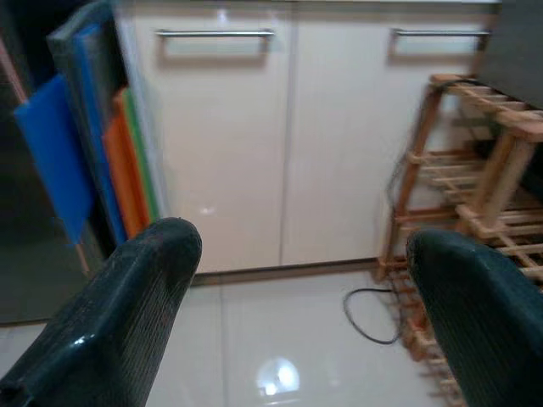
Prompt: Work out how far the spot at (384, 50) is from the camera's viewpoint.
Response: Looks like 68.0 cm.

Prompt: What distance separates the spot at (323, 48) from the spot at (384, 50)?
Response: It's about 12.4 cm.

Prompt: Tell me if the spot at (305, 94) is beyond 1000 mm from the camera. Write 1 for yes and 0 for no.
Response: 0

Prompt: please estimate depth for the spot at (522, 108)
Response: Maybe 56.2 cm.

